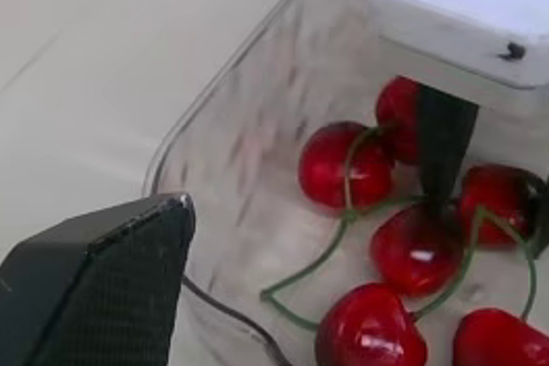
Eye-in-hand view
Width across the glossy red cherry located at [416, 252], please. (in centimetres) Digits only.
Answer: 2.6
At what distance from the camera does the glossy red cherry located at [416, 252] appear in centimetres? Digits only.
Answer: 24.3
